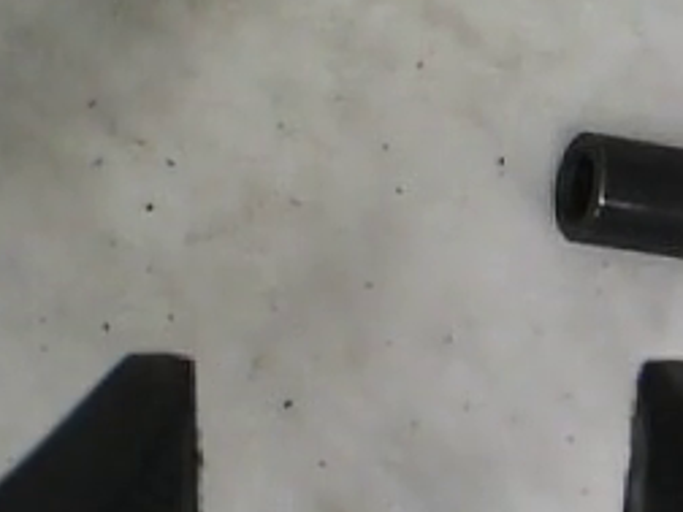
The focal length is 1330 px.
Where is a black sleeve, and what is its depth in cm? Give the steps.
Location: (673, 201)
Edge pixels: (665, 257), (681, 147)
Span in pixels = sqrt((681 - 665)^2 + (257 - 147)^2) = 111 px
Physical span ≈ 1.7 cm
Depth = focal length * physical span / span in pixels = 1330 * 1.7 / 111 = 20.4 cm
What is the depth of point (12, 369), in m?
0.19
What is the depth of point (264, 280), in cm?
20.2
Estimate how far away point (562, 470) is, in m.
0.21
